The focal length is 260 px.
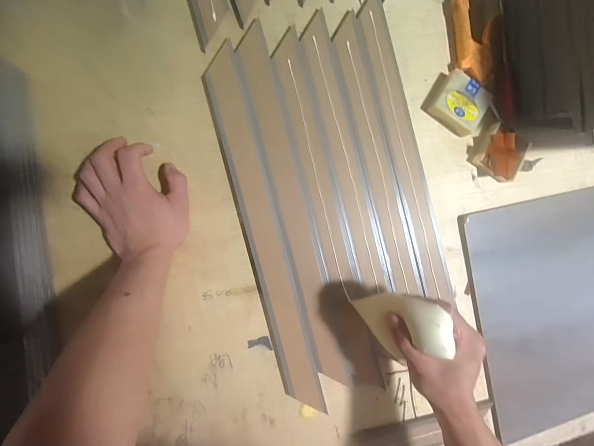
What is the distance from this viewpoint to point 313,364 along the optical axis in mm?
364

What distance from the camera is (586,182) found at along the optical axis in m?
0.44

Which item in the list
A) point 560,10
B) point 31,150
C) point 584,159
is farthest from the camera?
point 584,159

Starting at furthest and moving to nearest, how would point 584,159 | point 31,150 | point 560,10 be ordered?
point 584,159, point 560,10, point 31,150

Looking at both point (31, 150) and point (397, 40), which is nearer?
point (31, 150)

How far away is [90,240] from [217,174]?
184 mm

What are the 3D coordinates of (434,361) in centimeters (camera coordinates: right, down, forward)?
(14.0, 14.1, 26.6)

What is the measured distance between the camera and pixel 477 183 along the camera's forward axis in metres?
0.41

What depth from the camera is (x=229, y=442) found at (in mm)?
359

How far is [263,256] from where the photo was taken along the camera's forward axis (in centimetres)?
35.3

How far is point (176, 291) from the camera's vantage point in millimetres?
344

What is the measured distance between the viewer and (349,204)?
36.9cm

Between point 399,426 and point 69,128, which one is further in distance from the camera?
point 399,426

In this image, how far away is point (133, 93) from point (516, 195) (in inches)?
22.83

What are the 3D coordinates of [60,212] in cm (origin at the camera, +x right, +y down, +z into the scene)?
(-29.7, -1.3, 32.7)

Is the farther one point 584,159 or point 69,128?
point 584,159

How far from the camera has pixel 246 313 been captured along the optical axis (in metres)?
0.36

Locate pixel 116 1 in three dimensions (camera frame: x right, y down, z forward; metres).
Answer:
(-0.228, -0.280, 0.330)

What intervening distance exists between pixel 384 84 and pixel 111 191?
383 millimetres

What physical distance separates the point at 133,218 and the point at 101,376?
16.3 cm

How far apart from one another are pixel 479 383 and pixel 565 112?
0.42 meters

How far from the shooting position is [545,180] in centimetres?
42.9

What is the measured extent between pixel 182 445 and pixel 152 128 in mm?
424
